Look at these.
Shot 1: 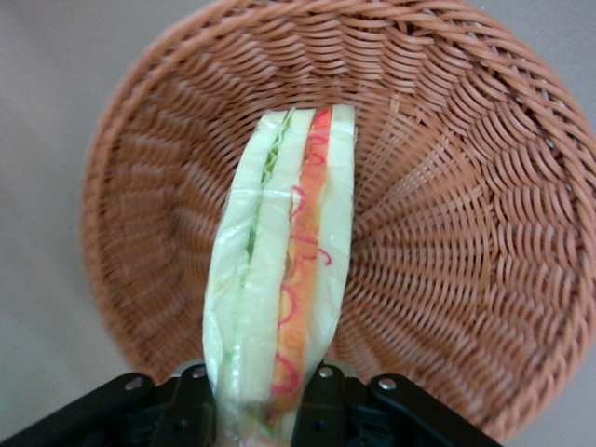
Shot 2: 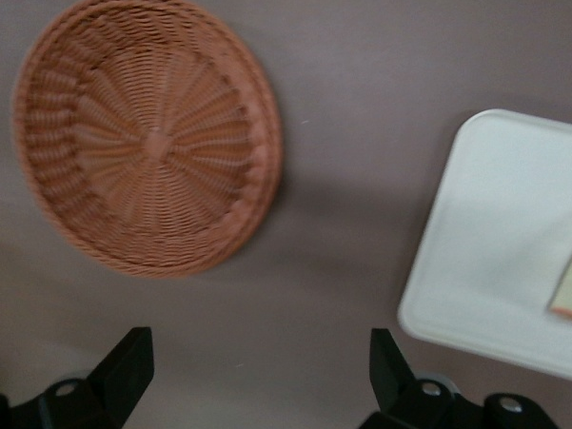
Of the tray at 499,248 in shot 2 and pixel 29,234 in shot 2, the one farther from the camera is pixel 29,234 in shot 2.
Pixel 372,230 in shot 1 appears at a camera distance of 232 millimetres.
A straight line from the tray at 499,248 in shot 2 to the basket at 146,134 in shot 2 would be 416 millimetres long.
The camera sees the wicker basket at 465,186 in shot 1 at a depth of 214 millimetres.
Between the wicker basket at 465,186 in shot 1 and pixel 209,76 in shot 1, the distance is 161 millimetres.
